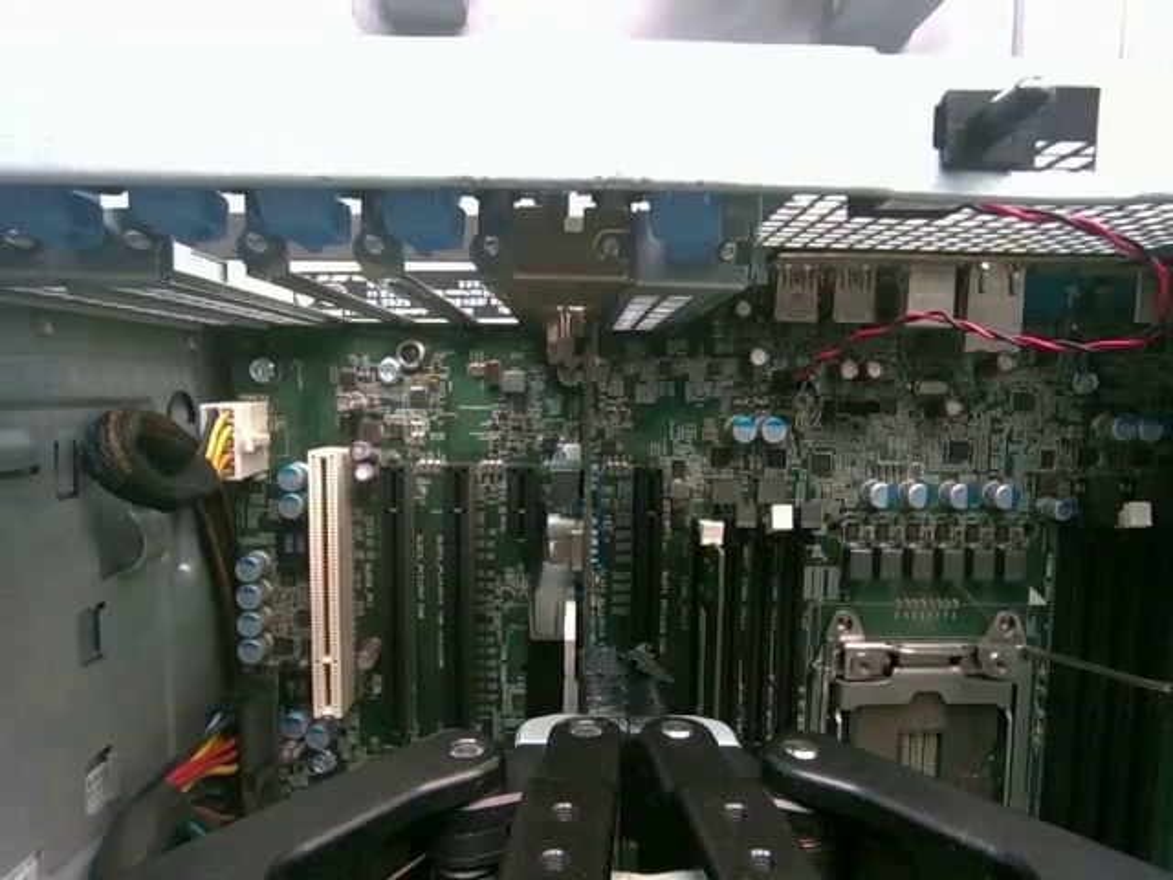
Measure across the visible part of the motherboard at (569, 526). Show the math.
Actual size ≈ 27.4 cm
Edge pixels: (239, 517), (1058, 541)
Size in pixels = √((1058 − 239)² + (541 − 517)²) = 819 px
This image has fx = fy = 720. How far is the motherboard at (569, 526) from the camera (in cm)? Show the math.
Depth = focal length × actual size / size in pixels = 720 × 27.4 / 819 = 24.1 cm
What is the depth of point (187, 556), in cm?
22.4
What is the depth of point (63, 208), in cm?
11.2
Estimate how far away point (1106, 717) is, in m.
0.245
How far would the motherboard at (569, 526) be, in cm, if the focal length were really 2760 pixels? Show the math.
Depth = focal length × actual size / size in pixels = 2760 × 27.4 / 819 = 92.3 cm
